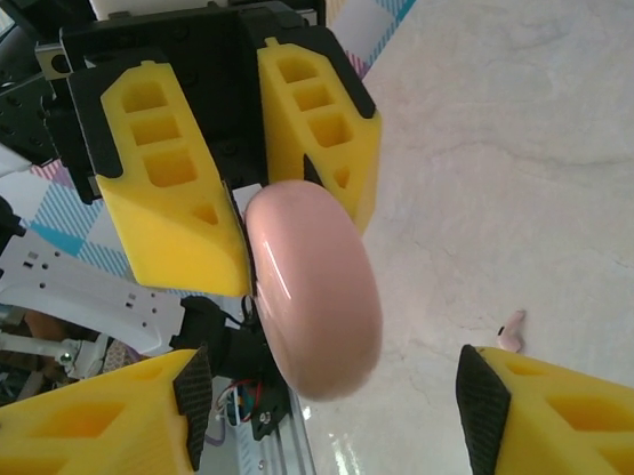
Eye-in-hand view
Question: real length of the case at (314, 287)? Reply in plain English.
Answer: A ruler laid along the case at (314, 287) would read about 5 cm.

